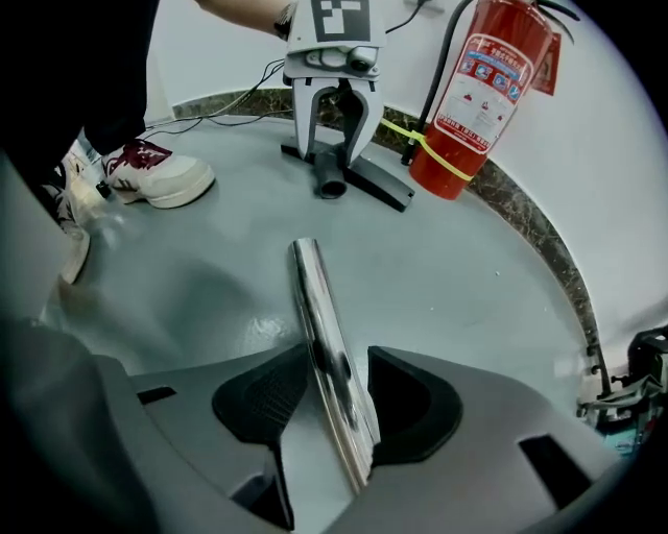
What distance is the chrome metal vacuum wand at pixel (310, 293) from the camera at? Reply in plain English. The camera sees the chrome metal vacuum wand at pixel (310, 293) at a depth of 13.2cm.
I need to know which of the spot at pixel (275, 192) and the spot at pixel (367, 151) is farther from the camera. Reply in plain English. Of the spot at pixel (275, 192) and the spot at pixel (367, 151), the one sitting further away is the spot at pixel (367, 151).
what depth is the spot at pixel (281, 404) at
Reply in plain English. The depth of the spot at pixel (281, 404) is 6.5cm.
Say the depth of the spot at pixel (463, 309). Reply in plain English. The z-distance from the camera to the spot at pixel (463, 309) is 17.4cm.
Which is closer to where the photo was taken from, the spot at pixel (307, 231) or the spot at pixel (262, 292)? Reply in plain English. Comparing the spot at pixel (307, 231) and the spot at pixel (262, 292), the smaller distance from the camera belongs to the spot at pixel (262, 292).
